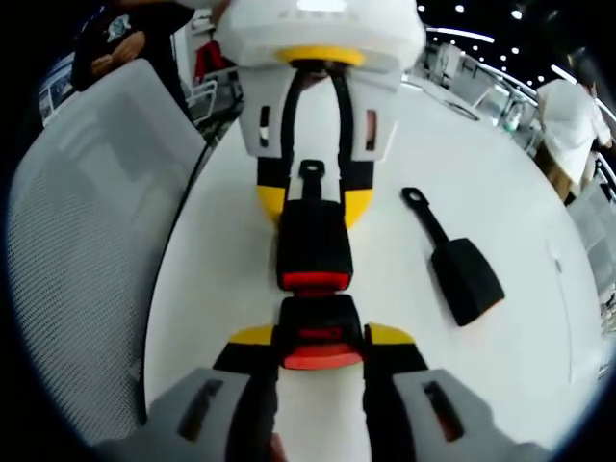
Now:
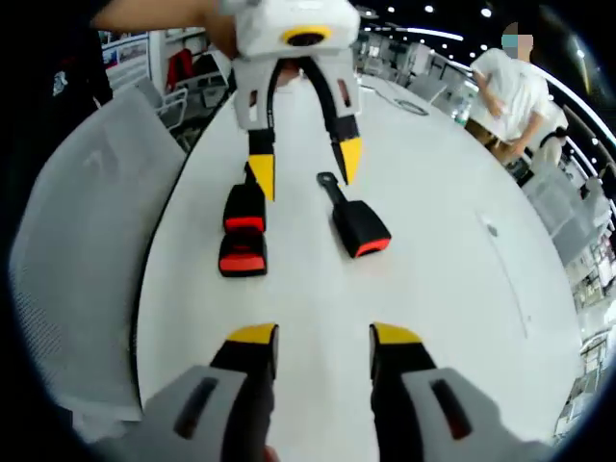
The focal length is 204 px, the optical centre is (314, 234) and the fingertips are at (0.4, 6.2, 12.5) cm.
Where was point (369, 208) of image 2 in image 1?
[477, 251]
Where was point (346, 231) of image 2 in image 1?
[456, 288]
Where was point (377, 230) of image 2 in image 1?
[493, 289]
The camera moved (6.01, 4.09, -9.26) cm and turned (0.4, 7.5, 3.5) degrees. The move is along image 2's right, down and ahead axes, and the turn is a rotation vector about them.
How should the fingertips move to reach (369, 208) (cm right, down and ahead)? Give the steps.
Match in image 1: (477, 251)
Lens distortion: too large to triangulate
Depth by eye ≈ 24.7 cm
Right of the camera ≈ 6.8 cm
Down from the camera ≈ -3.3 cm
Offset = (right, down, depth) - fingertips = (6.8, -3.3, 24.7) - (0.4, 6.2, 12.5) = (6.4, -9.5, 12.2) cm
Between the fingers? no
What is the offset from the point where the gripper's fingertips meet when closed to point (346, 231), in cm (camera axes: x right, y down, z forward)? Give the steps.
Match in image 1: (456, 288)
Lens distortion: too large to triangulate
Depth by eye ≈ 23.2 cm
Right of the camera = (x - centre x) × depth / focal length = (346 - 314) × 23.2 / 204 = 3.6 cm
Down from the camera = (y - centre y) × depth / focal length = (231 - 234) × 23.2 / 204 = -0.3 cm
Offset = (right, down, depth) - fingertips = (3.6, -0.3, 23.2) - (0.4, 6.2, 12.5) = (3.2, -6.5, 10.7) cm
Between the fingers? no
